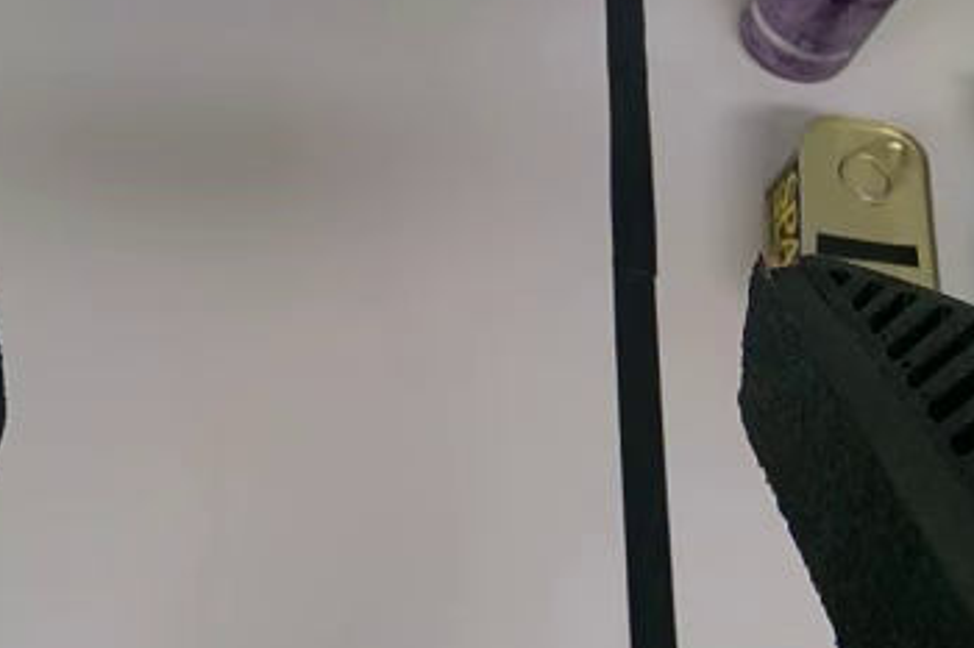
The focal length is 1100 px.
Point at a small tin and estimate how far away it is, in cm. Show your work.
Position in the image: (852, 193)
Edges: (773, 187), (930, 208)
Span in the image = √((930 - 773)² + (208 - 187)²) = 158 px
True span ≈ 6.3 cm
Depth = focal length · true span / span in the image = 1100 · 6.3 / 158 = 43.9 cm
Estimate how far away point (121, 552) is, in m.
0.409
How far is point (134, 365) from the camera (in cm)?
44.0
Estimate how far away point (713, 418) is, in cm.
44.9
